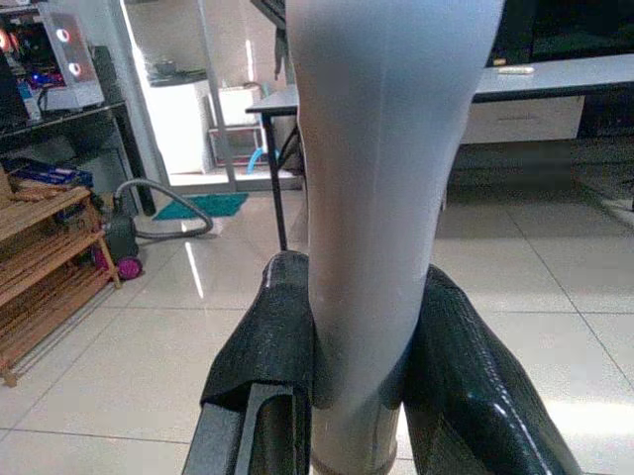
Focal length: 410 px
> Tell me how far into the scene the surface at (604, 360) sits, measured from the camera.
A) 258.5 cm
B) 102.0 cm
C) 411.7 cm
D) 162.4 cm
B
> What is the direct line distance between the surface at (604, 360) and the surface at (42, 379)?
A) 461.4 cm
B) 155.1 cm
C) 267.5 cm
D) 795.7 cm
B
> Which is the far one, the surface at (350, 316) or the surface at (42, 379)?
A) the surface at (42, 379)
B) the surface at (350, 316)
A
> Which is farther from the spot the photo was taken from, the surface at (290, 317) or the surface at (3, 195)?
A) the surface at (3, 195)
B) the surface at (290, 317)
A
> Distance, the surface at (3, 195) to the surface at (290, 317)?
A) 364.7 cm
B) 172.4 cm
B
